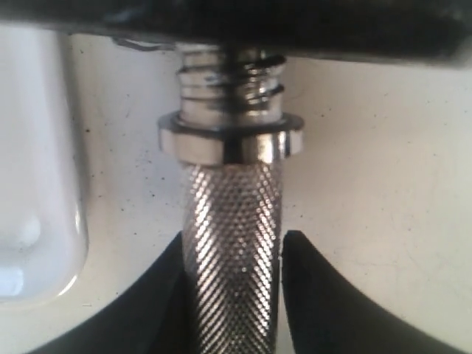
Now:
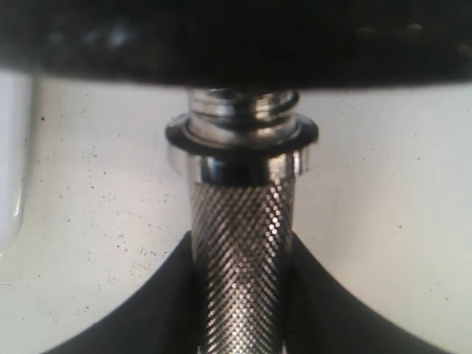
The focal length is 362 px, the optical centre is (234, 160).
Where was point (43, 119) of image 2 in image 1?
[87, 130]
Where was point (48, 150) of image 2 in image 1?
[100, 164]
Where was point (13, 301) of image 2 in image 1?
hidden
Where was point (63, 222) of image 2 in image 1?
[130, 236]
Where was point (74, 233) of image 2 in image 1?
[143, 246]
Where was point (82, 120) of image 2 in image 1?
[128, 125]
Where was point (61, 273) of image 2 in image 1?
hidden
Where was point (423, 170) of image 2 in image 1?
out of view
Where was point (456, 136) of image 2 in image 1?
out of view
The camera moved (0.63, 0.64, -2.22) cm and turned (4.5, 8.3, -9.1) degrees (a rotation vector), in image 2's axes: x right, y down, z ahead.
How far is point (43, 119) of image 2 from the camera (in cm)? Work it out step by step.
Same point in image 1: (87, 130)
Lens distortion: small
With the camera's turn undone = (87, 130) rotated by (-4.5, -8.3, 9.1) degrees = (28, 129)
Shift in x = 28 - 43 = -15 px
Pixels from centre = 28 - 234 = -206 px
Depth = (focal length · move right - pixels from centre · move ahead) / shift = (362 · 0.63 - (-206) · (-2.22)) / (-15) = (228.06 - 457.32) / (-15) = -229.26 / (-15) = 15.3 cm
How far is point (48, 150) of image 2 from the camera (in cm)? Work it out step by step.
Same point in image 1: (100, 164)
Lens distortion: small
With the camera's turn undone = (100, 164) rotated by (-4.5, -8.3, 9.1) degrees = (35, 167)
Shift in y = 167 - 150 = 17 px
Pixels from centre = 167 - 160 = 7 px
Depth = (focal length · move down - pixels from centre · move ahead) / shift = (362 · 0.64 - 7 · (-2.22)) / 17 = (231.68 - (-15.54)) / 17 = 247.22 / 17 = 14.5 cm
